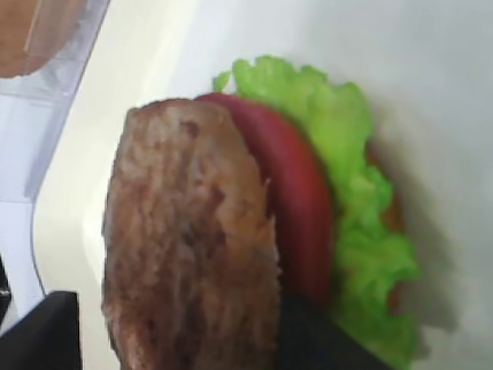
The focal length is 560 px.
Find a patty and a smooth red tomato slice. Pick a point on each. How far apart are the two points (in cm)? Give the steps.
Patty: pixel (189, 329), depth: about 12.7 cm
Smooth red tomato slice: pixel (298, 207), depth: about 13.1 cm
Difference across the image: about 3.8 cm
Depth difference = 13.1 - 12.7 = 0.4 cm
Total distance = sqrt(difference across the image^2 + depth difference^2) = sqrt(3.8^2 + 0.4^2) = 3.8 cm
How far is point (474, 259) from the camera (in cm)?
12.8
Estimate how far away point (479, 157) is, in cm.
12.7
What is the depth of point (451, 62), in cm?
13.3
